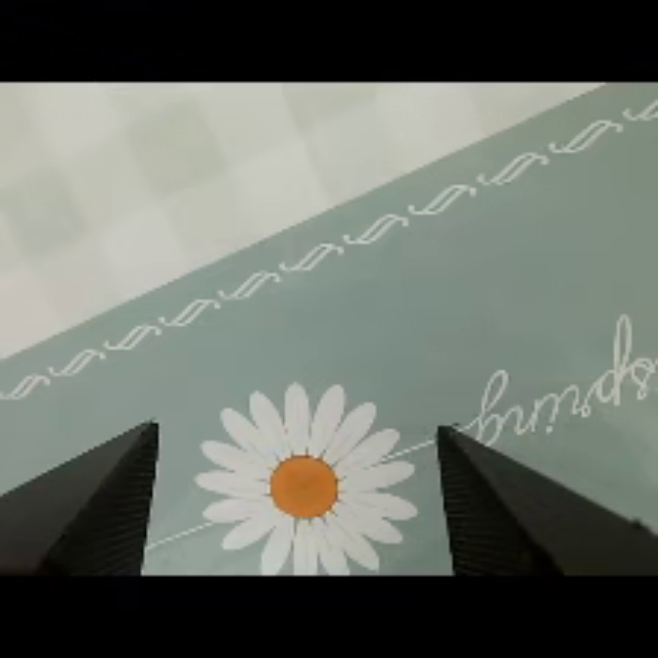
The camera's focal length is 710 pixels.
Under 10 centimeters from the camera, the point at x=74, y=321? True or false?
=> false
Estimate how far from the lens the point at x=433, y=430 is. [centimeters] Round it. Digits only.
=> 36
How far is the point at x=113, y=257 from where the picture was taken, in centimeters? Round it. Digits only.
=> 35
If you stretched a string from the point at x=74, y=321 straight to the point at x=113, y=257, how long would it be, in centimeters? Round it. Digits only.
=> 4
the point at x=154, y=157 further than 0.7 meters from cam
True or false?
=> false
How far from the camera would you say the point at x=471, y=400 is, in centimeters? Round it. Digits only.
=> 36
